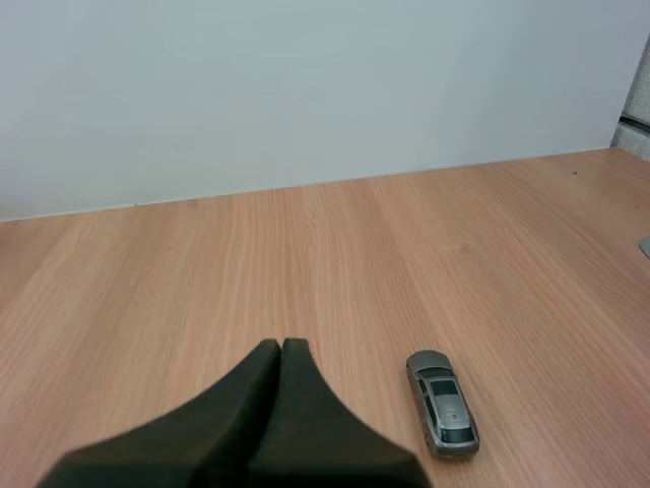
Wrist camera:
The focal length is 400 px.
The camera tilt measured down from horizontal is 35°.
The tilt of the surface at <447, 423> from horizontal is 14°.
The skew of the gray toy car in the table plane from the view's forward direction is 1°.
